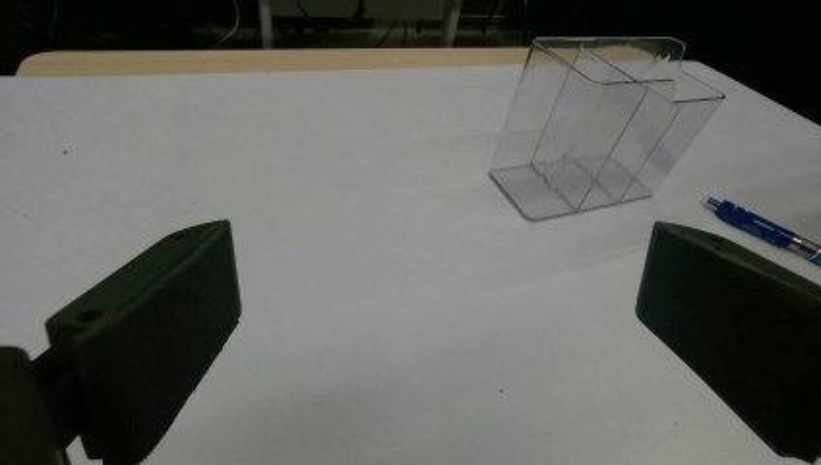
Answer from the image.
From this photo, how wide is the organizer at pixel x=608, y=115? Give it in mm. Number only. 135
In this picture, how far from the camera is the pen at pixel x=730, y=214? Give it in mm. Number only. 321
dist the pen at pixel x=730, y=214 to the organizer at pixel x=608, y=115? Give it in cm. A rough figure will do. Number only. 17
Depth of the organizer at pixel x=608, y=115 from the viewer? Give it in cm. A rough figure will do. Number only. 24
